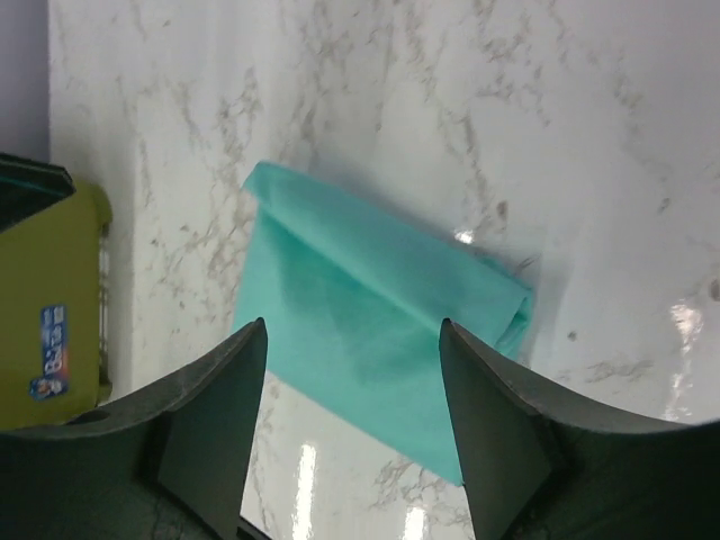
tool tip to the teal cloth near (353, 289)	19.2 cm
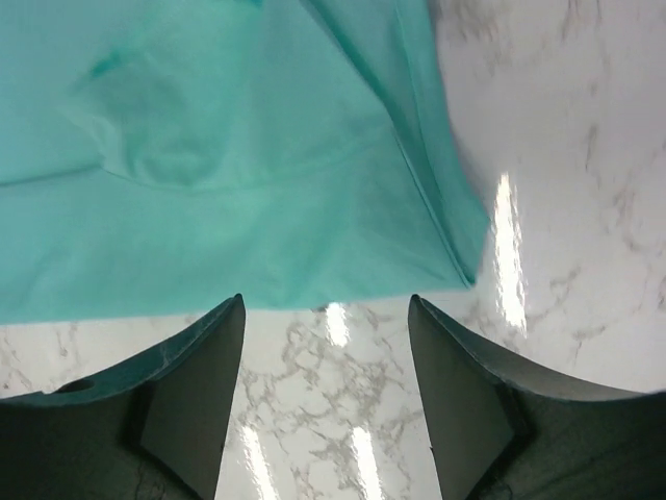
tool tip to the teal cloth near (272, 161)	12.1 cm
